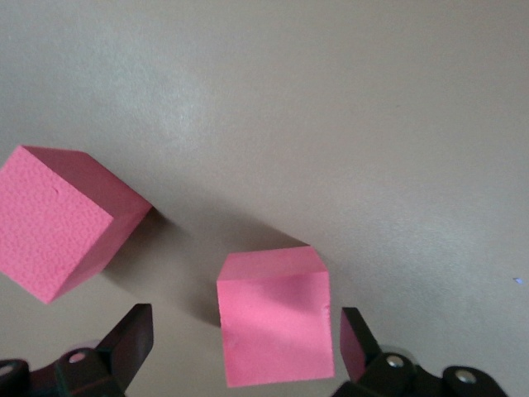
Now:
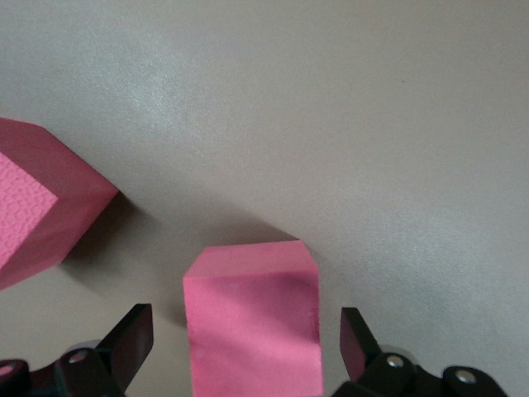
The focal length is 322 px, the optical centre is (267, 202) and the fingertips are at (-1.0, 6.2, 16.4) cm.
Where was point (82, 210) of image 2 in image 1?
[126, 225]
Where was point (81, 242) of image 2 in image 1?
[120, 251]
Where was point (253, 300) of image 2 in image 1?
[274, 299]
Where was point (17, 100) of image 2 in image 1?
[65, 131]
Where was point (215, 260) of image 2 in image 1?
[240, 265]
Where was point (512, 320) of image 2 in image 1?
[498, 312]
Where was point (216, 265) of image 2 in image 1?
[241, 269]
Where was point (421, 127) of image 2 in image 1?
[415, 145]
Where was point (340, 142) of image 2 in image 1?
[343, 160]
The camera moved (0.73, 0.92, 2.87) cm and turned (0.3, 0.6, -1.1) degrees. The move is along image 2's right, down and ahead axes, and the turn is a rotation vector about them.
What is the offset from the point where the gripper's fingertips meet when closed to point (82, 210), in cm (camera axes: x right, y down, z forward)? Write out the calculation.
In image 1: (126, 225)
Lens distortion: small
With the camera's turn undone = (126, 225) rotated by (-0.3, -0.6, 1.1) degrees = (121, 224)
Shift in x = 121 − 82 = 39 px
Pixels from centre = 121 − 267 = -146 px
Depth = (focal length × move right − pixels from centre × move ahead) ÷ shift = (322 × 0.73 − (-146) × 2.87) ÷ 39 = (235.06 − (-419.02)) ÷ 39 = 654.08 ÷ 39 = 16.8 cm
Right of the camera = (x − centre x) × depth ÷ focal length = (82 − 267) × 16.8 ÷ 322 = -9.7 cm
Down from the camera = (y − centre y) × depth ÷ focal length = (210 − 202) × 16.8 ÷ 322 = 0.4 cm
From the fingertips = (right, down, depth) − fingertips = (-9.7, 0.4, 16.8) − (-1.0, 6.2, 16.4) = (-8.7, -5.8, 0.4) cm
Is that point where the fingertips would close? no
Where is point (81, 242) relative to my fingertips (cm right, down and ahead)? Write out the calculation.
In image 1: (120, 251)
Lens distortion: small
With the camera's turn undone = (120, 251) rotated by (-0.3, -0.6, 1.1) degrees = (115, 250)
Shift in x = 115 − 81 = 34 px
Pixels from centre = 115 − 267 = -152 px
Depth = (focal length × move right − pixels from centre × move ahead) ÷ shift = (322 × 0.73 − (-152) × 2.87) ÷ 34 = (235.06 − (-436.24)) ÷ 34 = 671.3 ÷ 34 = 19.7 cm
Right of the camera = (x − centre x) × depth ÷ focal length = (81 − 267) × 19.7 ÷ 322 = -11.4 cm
Down from the camera = (y − centre y) × depth ÷ focal length = (242 − 202) × 19.7 ÷ 322 = 2.4 cm
From the fingertips = (right, down, depth) − fingertips = (-11.4, 2.4, 19.7) − (-1.0, 6.2, 16.4) = (-10.4, -3.8, 3.3) cm
Is that point where the fingertips would close? no
